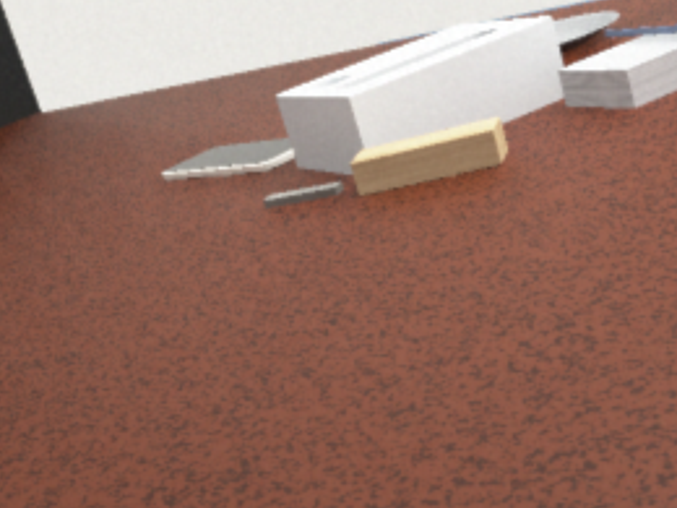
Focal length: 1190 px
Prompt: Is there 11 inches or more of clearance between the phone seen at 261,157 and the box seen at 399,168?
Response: No

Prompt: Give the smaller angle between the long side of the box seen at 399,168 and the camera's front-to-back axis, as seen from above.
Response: 70°

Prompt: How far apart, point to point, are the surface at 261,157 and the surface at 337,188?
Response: 8 inches

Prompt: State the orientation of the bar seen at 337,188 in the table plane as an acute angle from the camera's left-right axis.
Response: 24°

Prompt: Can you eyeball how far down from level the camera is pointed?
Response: 16°

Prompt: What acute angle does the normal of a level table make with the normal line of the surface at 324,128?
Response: 90°

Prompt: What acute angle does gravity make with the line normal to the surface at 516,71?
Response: 90°

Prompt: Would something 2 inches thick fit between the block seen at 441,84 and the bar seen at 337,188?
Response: No

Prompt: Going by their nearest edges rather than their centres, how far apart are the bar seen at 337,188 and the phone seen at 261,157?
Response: 5 inches

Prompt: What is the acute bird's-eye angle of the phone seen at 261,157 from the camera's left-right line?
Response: 44°

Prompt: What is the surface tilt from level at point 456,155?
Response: 89°

